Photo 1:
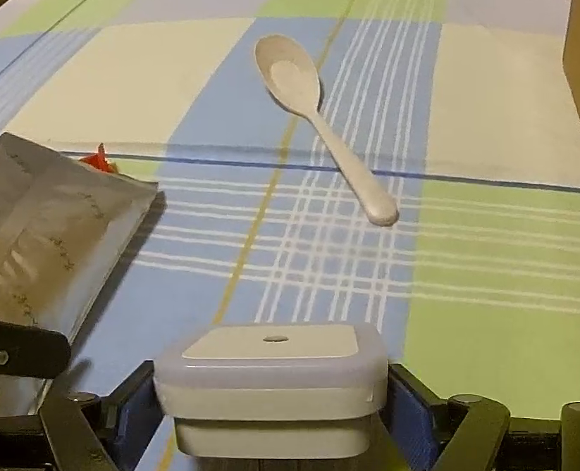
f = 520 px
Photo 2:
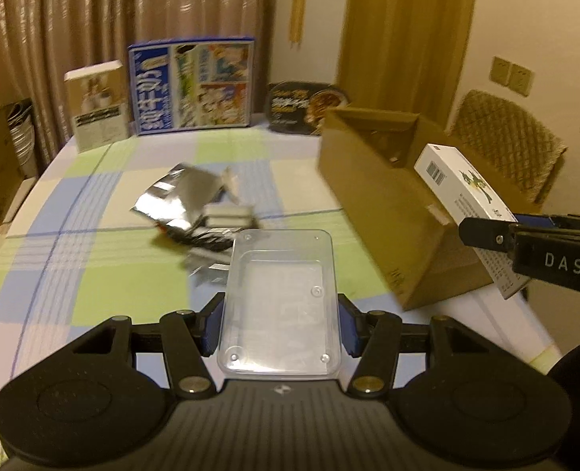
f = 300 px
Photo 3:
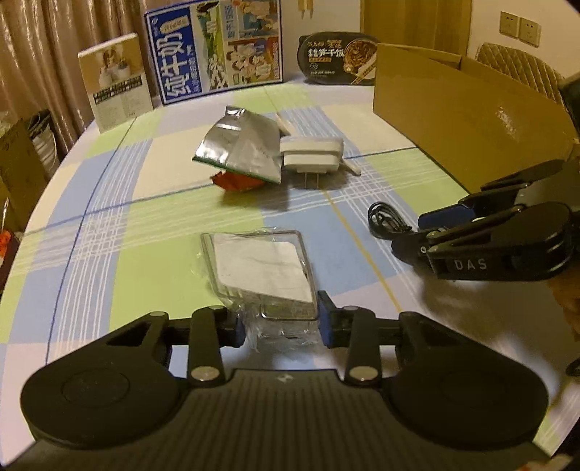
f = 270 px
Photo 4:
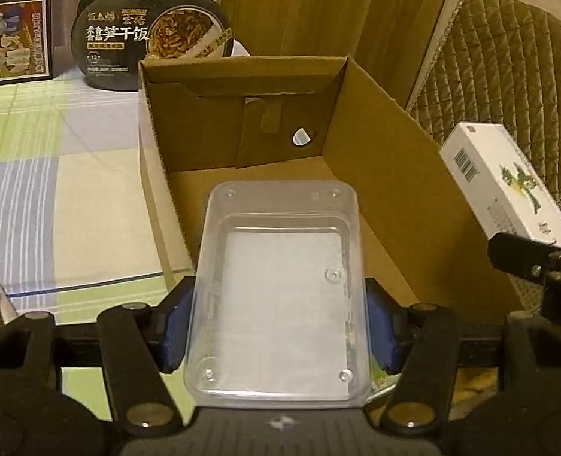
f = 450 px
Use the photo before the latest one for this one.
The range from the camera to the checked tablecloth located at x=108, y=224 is 0.256 m.
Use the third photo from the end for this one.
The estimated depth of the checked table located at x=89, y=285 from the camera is 0.306 m.
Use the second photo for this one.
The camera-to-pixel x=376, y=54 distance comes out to 0.738 m.
